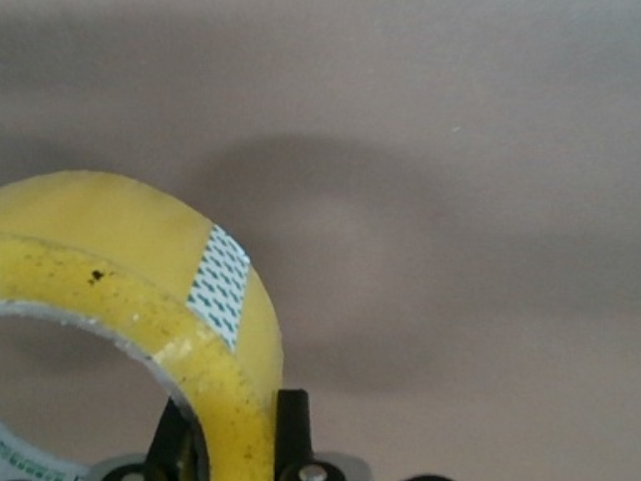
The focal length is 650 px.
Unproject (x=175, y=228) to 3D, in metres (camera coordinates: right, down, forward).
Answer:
(-0.034, -0.003, 0.148)

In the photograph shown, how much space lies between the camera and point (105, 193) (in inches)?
5.83

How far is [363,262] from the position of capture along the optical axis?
0.274 meters

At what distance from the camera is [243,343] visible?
5.51 inches

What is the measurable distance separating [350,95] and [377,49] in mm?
20

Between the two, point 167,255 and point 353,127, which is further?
point 353,127

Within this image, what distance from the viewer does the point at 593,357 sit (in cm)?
28.5

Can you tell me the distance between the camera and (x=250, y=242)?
0.892ft

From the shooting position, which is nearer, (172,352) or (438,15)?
(172,352)

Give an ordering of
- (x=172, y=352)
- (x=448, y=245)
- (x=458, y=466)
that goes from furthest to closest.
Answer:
(x=458, y=466)
(x=448, y=245)
(x=172, y=352)

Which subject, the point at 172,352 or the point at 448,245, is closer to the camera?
the point at 172,352

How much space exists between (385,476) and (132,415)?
11.9 centimetres

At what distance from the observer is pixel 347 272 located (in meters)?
0.276

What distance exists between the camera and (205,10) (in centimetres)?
23.9

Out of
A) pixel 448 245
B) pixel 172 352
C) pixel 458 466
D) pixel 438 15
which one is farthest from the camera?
pixel 458 466

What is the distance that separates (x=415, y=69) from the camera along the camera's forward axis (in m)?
0.246

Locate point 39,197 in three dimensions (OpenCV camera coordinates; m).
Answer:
(-0.062, -0.010, 0.139)

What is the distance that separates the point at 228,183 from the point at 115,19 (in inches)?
3.09

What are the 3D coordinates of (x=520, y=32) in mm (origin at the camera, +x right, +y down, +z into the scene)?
(75, -78, 240)

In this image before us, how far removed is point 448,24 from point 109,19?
13.0cm

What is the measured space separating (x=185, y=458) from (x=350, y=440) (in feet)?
0.597

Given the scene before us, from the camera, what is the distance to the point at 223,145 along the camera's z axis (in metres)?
0.257

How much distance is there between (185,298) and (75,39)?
6.34 inches
